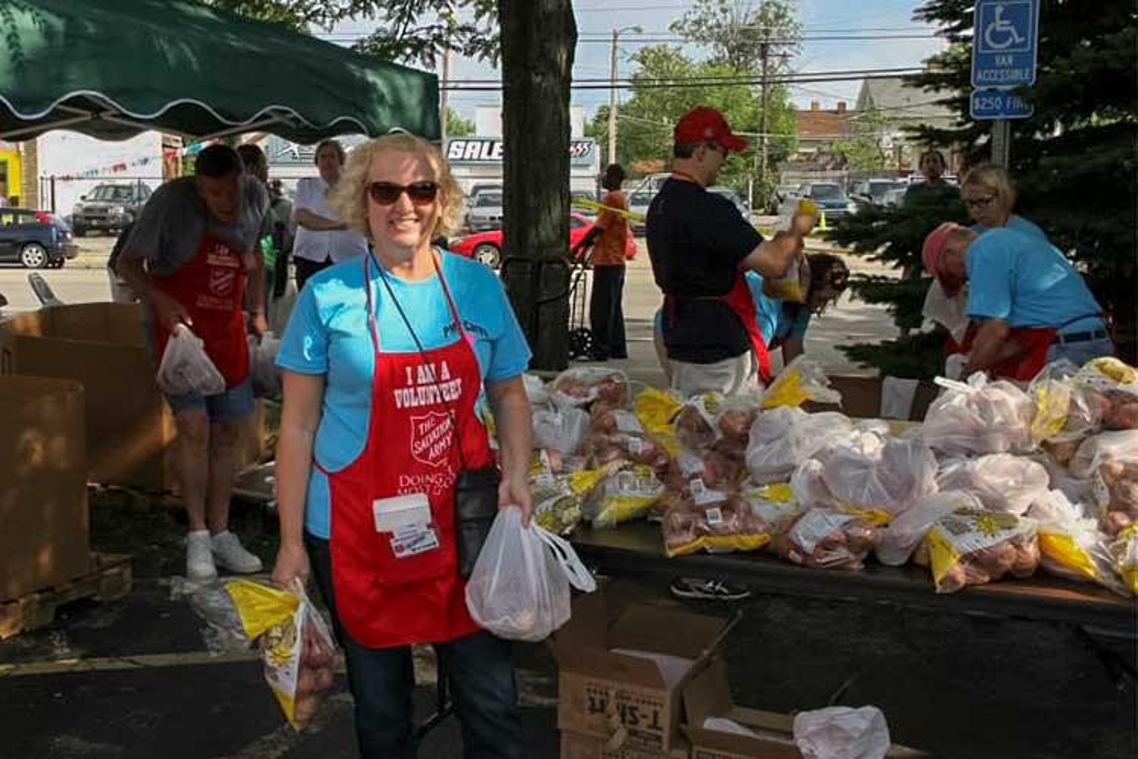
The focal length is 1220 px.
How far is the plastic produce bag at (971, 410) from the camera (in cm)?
328.5
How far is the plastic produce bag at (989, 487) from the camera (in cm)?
308.6
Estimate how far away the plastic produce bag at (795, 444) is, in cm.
340.6
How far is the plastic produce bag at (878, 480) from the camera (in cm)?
315.0
